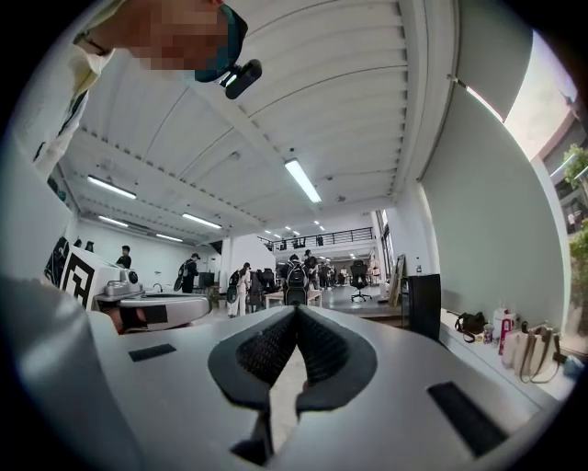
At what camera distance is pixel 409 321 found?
1.260m

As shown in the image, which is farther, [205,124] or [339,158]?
[339,158]

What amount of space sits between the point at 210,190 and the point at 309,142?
2343mm

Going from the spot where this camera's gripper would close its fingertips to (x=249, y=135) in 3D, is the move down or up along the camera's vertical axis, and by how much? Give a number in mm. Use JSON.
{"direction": "up", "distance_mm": 1297}

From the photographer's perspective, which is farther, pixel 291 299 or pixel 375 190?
pixel 375 190

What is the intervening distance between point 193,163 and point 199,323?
11.233 feet

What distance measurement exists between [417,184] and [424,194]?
0.230 m

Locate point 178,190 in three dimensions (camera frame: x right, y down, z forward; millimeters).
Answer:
(-2451, -956, 2301)

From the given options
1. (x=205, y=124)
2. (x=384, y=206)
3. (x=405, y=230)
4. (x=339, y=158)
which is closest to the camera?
(x=205, y=124)

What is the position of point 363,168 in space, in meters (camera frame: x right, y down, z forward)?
(1.238, -1.271, 2.306)

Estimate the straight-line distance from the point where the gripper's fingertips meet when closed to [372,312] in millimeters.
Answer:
3582

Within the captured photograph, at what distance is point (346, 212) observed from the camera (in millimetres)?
3617

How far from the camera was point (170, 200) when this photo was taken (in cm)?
283.1

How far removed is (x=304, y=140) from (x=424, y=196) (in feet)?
7.230

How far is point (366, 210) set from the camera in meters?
3.414

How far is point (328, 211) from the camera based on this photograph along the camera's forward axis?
3818 millimetres

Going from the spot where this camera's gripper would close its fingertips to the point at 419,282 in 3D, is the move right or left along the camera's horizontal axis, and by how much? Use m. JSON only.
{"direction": "right", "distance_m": 1.441}

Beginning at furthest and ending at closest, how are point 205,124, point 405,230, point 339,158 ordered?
point 405,230 > point 339,158 > point 205,124

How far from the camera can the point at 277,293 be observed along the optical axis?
307.7 centimetres

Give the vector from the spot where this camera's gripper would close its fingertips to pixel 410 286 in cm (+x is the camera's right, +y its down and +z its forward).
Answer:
(134.6, 53.3, 122.3)

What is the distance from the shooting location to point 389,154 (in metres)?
1.891

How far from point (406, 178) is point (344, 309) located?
3288 millimetres

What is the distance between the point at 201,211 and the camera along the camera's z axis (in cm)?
361.6

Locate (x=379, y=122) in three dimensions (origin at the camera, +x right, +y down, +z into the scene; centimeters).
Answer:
(110.7, -152.4, 138.5)

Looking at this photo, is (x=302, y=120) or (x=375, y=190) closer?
(x=302, y=120)

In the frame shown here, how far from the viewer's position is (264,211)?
12.941ft

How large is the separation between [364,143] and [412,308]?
7.670ft
